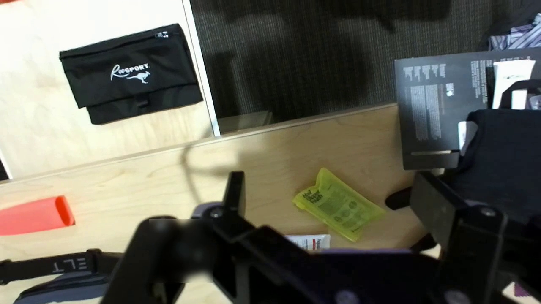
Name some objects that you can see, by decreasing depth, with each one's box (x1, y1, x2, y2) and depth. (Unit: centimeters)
striped cloth: [489, 13, 541, 50]; 95.9 cm
black elastic strap: [0, 249, 122, 285]; 41.7 cm
black fabric bag: [60, 24, 202, 125]; 41.5 cm
red plastic tube: [0, 195, 75, 236]; 39.9 cm
yellow plastic packet: [293, 168, 385, 241]; 37.2 cm
black cardboard box: [394, 48, 541, 170]; 34.9 cm
black elastic strap: [500, 79, 541, 109]; 32.5 cm
white tube: [492, 60, 536, 109]; 32.4 cm
black fabric bag: [448, 79, 541, 224]; 31.1 cm

